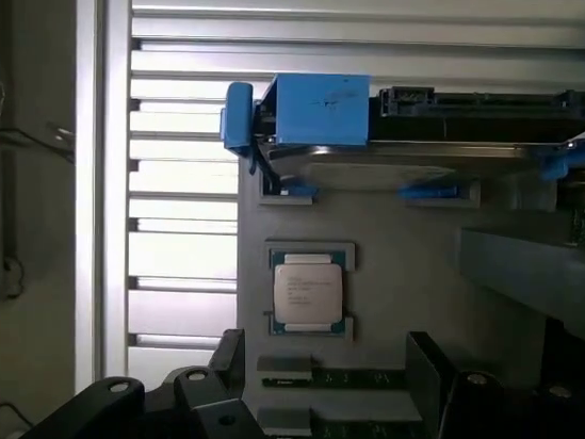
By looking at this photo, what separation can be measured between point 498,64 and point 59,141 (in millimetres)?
1099

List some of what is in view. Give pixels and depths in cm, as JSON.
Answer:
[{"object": "cpu", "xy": [308, 293], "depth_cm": 26.1}]

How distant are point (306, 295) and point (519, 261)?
4.78 inches

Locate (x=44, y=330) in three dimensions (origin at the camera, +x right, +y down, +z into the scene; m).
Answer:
(-0.678, 0.305, 1.130)

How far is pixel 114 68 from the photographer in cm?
27.9

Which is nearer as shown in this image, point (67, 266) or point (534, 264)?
point (534, 264)

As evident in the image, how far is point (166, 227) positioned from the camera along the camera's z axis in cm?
28.4

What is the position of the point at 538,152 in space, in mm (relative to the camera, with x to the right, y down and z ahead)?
(77, -21, 131)

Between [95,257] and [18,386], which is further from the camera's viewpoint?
[18,386]

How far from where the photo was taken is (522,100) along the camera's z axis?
4.79 inches

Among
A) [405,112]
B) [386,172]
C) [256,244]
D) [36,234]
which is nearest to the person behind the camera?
[405,112]

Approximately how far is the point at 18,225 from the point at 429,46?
3.900ft

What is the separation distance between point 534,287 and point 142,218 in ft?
0.766

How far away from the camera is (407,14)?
0.274 m

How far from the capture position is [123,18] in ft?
0.907

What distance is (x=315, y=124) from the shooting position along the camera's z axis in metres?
0.117

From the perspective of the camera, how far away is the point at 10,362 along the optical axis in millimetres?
1141

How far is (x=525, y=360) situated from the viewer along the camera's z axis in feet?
0.884
